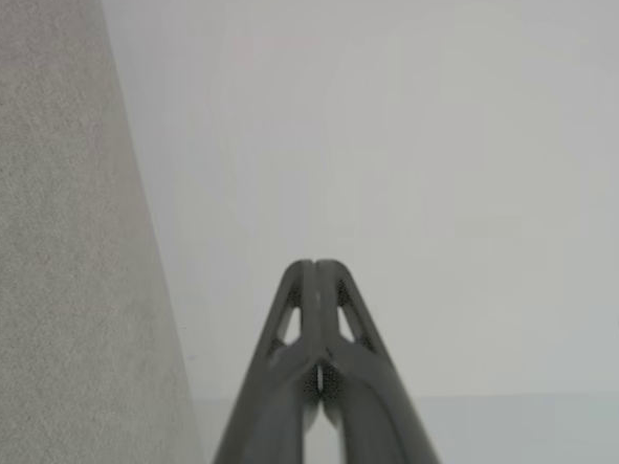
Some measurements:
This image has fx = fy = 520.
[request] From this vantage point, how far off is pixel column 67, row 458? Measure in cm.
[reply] 25.6 centimeters.
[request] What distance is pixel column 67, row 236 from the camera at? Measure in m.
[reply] 0.261 meters.
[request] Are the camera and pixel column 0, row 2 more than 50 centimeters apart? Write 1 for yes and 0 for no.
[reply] 0
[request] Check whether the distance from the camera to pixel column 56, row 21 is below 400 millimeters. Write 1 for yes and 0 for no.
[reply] 1
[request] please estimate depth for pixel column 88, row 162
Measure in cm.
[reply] 28.6 centimeters.
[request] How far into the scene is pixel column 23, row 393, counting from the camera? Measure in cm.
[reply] 22.5 centimeters.
